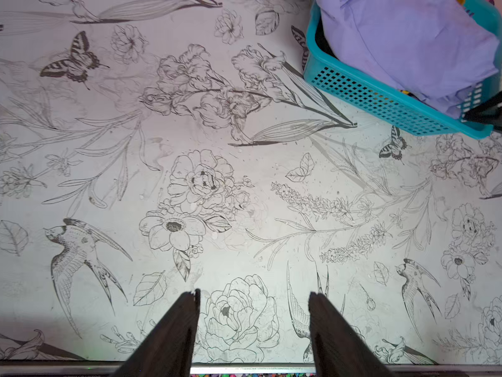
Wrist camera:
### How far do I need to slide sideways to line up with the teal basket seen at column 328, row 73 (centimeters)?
right: 12.6 centimeters

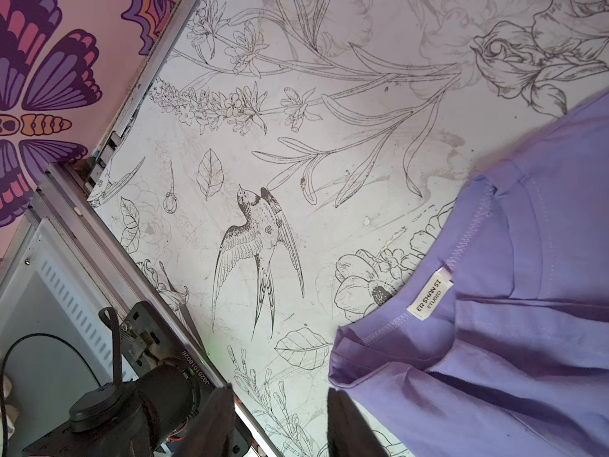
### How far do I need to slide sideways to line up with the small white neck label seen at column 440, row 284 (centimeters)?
right: 13.4 centimeters

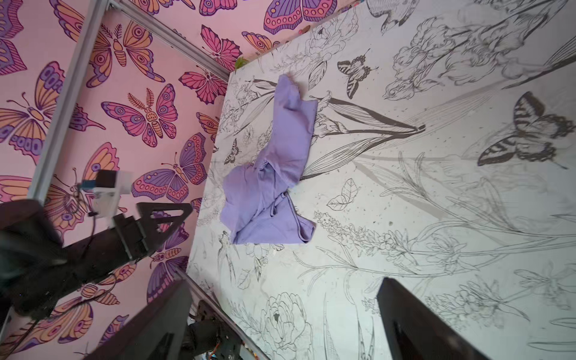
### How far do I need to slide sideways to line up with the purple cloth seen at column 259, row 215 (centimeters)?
left: 5.9 centimeters

